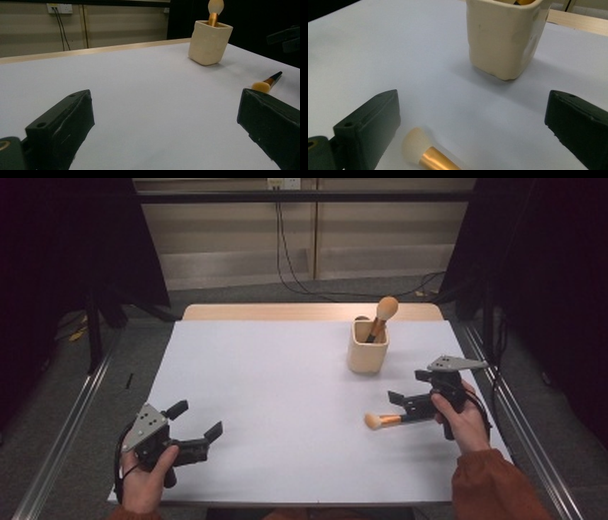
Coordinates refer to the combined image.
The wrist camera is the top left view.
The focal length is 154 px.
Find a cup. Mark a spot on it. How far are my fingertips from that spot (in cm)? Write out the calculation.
Where the fingertips would meet: pixel (163, 95), depth ≈ 11.4 cm
Cup: pixel (209, 42), depth ≈ 40.3 cm
Ahead = object depth - fingertip depth = 40.3 - 11.4 = 28.9 cm
Right of the fingertips ≈ 14.7 cm
Down from the fingertips ≈ -11.9 cm
Straight-line distance = sqrt(ahead^2 + right^2 + down^2) = sqrt(28.9^2 + 14.7^2 + (-11.9)^2) = 34.5 cm
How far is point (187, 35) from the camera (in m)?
1.400
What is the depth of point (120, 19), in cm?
154.0
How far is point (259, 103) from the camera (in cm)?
7.4
